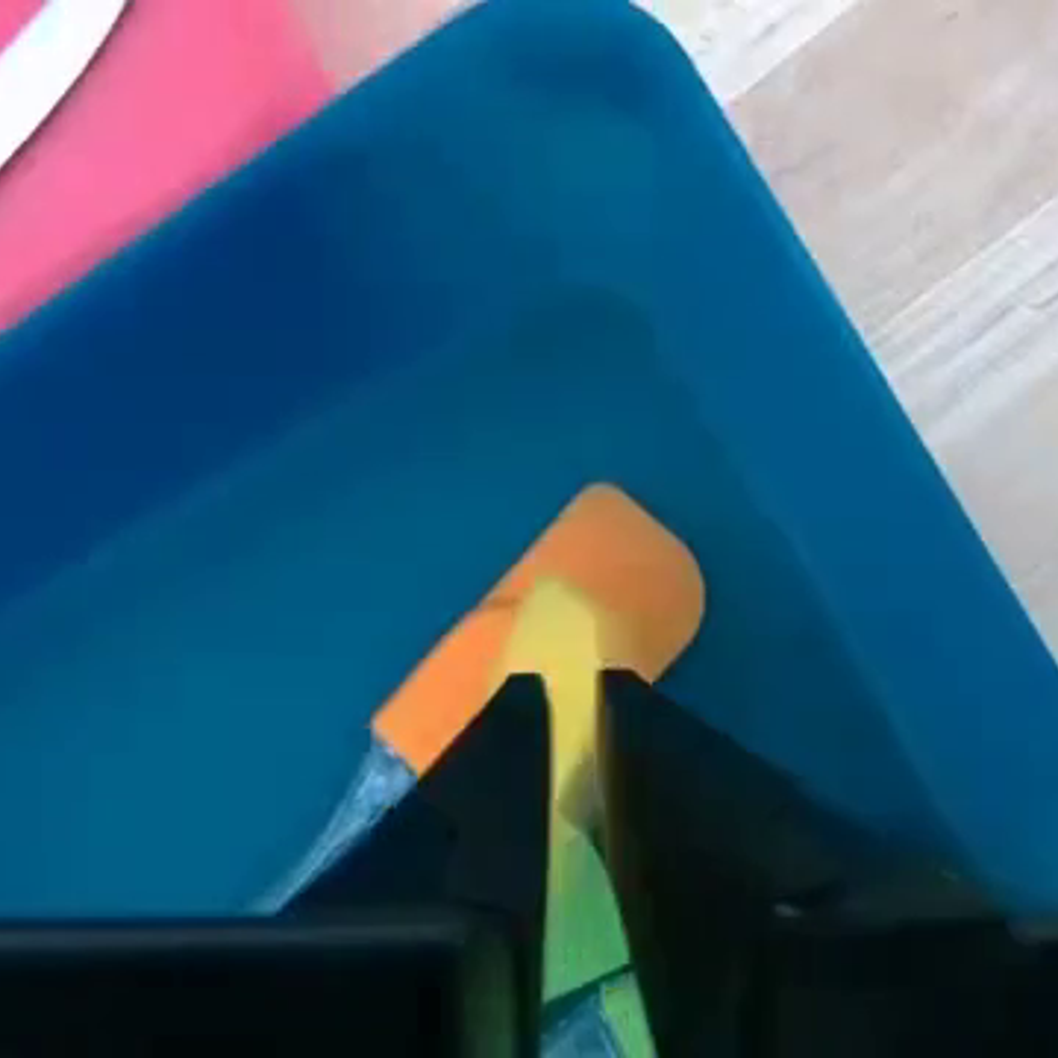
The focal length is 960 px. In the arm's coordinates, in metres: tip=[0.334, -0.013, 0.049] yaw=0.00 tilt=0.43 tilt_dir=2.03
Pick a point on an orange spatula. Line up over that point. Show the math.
Orange spatula: at (618, 565)
Where the gripper would land: (599, 659)
Offset right in the image: about 0.004 m
Offset up in the image: about 0.016 m
Image right, in the arm's axes = (cos(yaw), sin(yaw)) = (cos(0.00), sin(0.00)) = (1.000, 0.000)
Image up, in the arm's axes = (-sin(yaw), cos(yaw)) = (0.000, 1.000)
Move = offset right * image right + offset up * image up = 0.004 * (1.000, 0.000) + 0.016 * (0.000, 1.000) = (0.004, 0.016) m
Target = tip + move = (0.334, -0.013) + (0.004, 0.016) = (0.338, 0.003) m
Length of the move = sqrt(0.004^2 + 0.016^2) = 0.016 m
Already lined up (within 0.02 m)? 0.016 < 0.02, so yes
